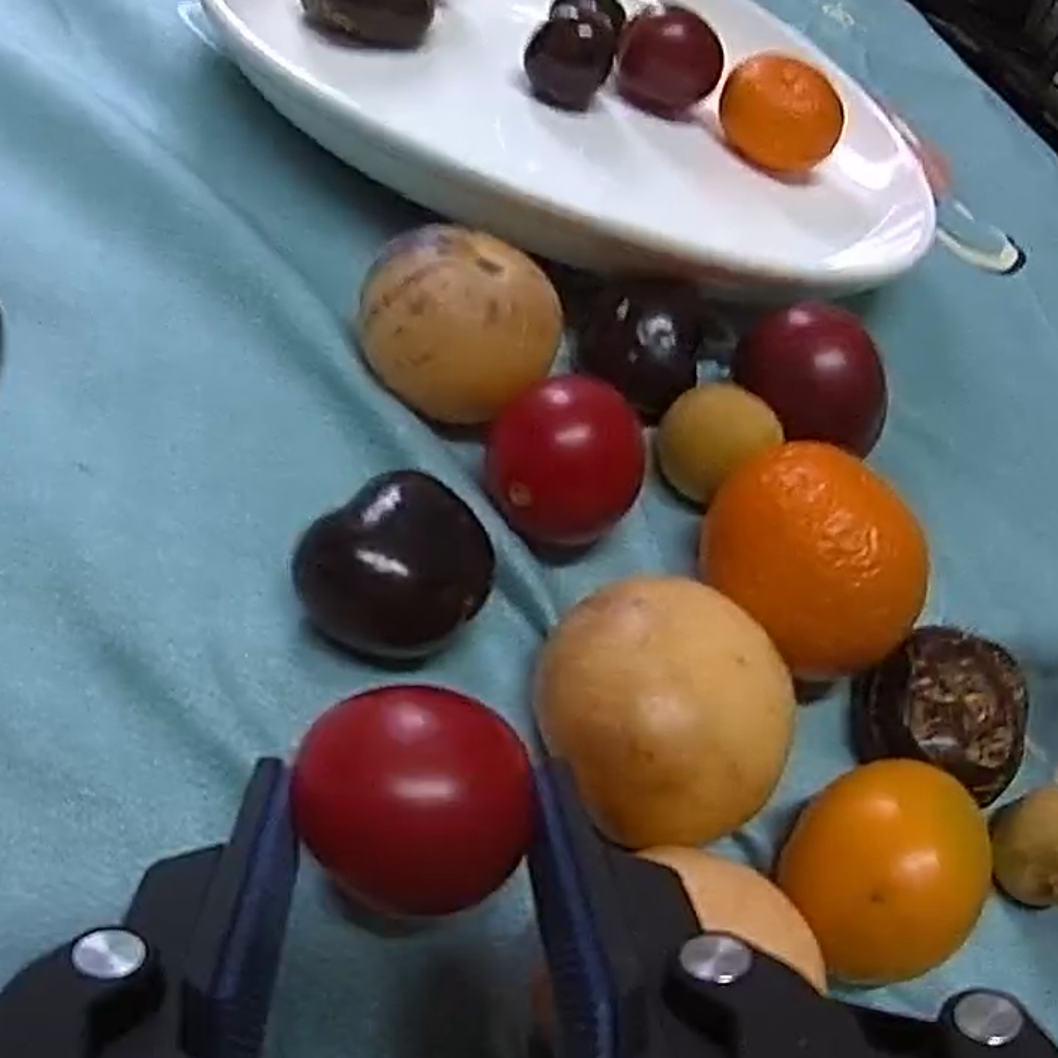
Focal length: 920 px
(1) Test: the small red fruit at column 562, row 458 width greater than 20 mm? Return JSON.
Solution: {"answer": true}
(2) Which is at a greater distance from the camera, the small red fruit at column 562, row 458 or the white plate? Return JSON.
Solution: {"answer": "white plate"}
